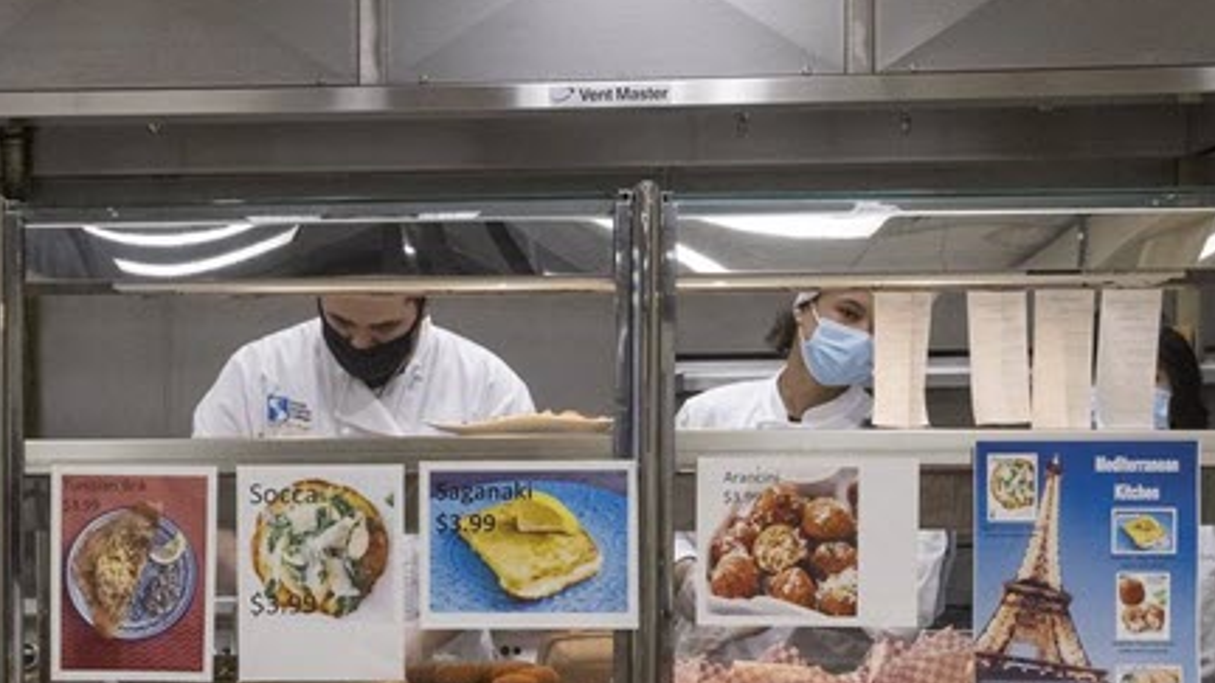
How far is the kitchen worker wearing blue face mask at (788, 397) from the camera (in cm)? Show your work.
Endpoints: (678, 410), (872, 409)
True size ~ 23.6 cm
Size in pixels = sqrt((872 - 678)**2 + (410 - 409)**2) = 194 px
Focal length ~ 2510 px
Distance from the camera = focal length * true size / size in pixels = 2510 * 23.6 / 194 = 305.3 cm
